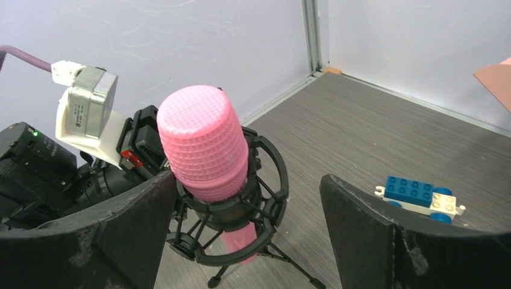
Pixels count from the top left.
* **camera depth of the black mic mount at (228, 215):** 16.7cm.
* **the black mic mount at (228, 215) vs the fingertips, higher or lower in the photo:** Lower.
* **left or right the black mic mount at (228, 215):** Left.
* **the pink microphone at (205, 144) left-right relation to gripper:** Left.
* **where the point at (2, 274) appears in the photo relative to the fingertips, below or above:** Below.
